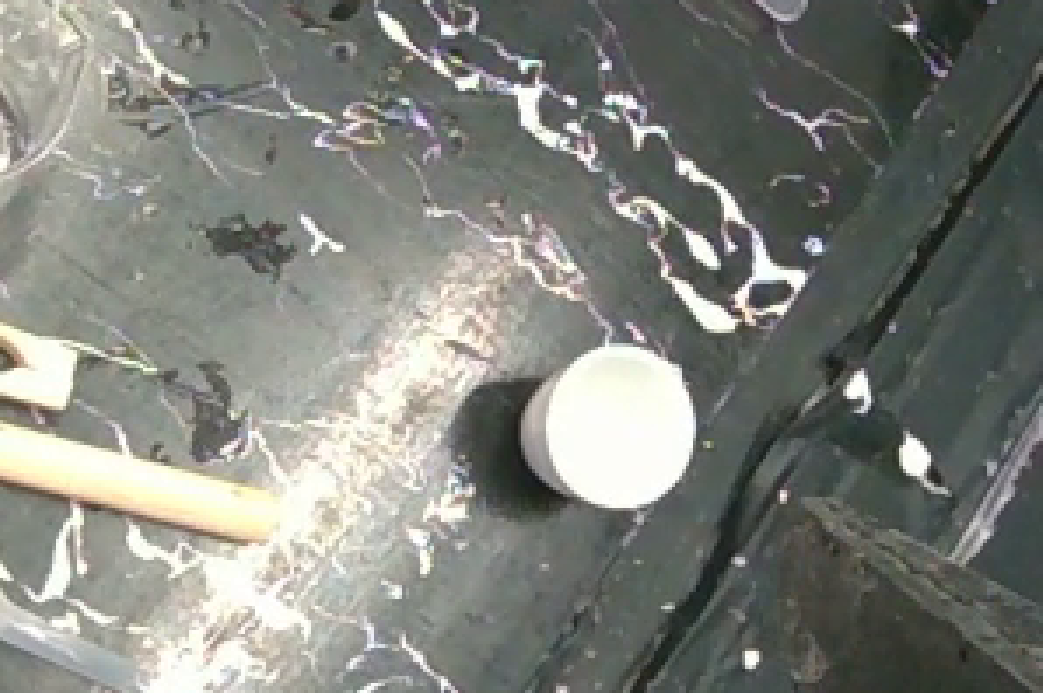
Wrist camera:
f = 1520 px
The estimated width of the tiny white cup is 4.9 centimeters.
